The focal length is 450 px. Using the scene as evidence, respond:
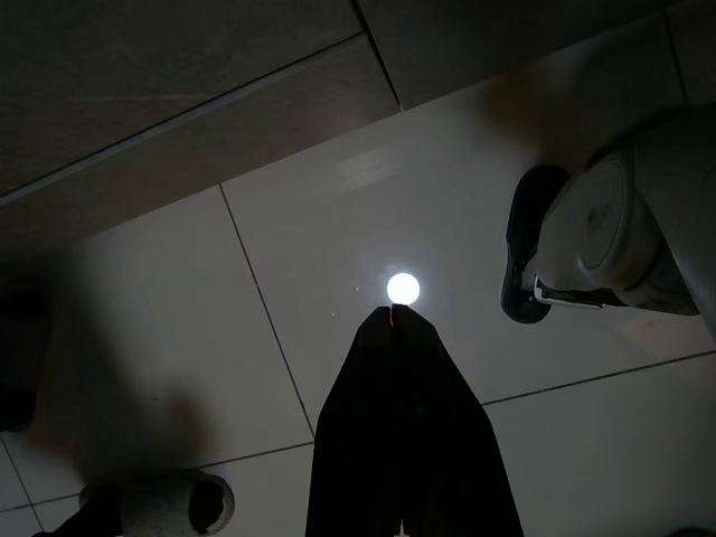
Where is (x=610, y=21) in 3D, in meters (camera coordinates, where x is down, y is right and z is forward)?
(-0.232, 0.236, 0.411)

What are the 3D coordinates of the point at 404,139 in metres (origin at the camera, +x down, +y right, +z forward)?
(-0.166, 0.059, 0.567)

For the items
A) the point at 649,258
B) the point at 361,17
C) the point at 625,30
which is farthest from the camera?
the point at 625,30

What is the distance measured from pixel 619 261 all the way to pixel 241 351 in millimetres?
574

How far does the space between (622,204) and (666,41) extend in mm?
427

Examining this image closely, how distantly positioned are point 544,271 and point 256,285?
431 mm

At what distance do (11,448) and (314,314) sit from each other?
0.665 metres

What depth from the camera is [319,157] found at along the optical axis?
593mm

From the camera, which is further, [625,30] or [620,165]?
[625,30]

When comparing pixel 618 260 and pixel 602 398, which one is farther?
pixel 602 398

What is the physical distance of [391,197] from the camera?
1.923ft

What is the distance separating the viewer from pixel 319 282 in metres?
0.632

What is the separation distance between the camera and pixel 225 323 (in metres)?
0.676

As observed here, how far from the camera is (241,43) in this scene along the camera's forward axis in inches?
9.34

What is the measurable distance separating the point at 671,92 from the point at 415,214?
32.4cm

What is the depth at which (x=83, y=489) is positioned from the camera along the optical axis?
804mm

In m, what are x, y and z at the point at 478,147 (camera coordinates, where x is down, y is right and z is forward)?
(-0.153, 0.149, 0.553)

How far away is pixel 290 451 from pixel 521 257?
45.6 centimetres

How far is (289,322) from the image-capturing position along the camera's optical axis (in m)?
0.655

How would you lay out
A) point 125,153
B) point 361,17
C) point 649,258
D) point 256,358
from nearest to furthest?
point 649,258, point 361,17, point 125,153, point 256,358

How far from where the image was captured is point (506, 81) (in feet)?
1.743

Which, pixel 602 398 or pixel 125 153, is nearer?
pixel 125 153

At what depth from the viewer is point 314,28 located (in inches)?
9.76
